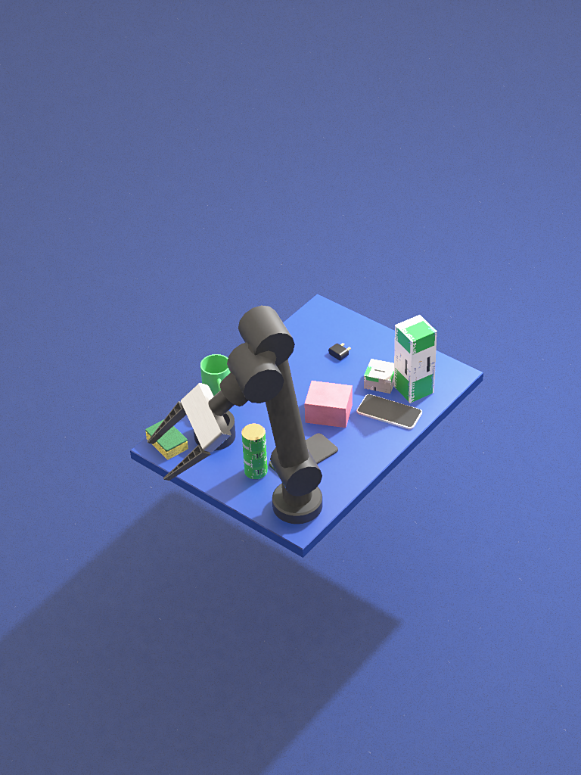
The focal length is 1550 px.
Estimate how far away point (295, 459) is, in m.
3.327
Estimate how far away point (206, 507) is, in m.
4.384
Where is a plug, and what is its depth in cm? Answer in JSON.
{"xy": [339, 351], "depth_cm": 382.8}
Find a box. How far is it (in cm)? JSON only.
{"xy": [328, 404], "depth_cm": 363.0}
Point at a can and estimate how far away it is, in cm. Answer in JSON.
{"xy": [254, 451], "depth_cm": 347.8}
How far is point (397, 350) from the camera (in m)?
3.666
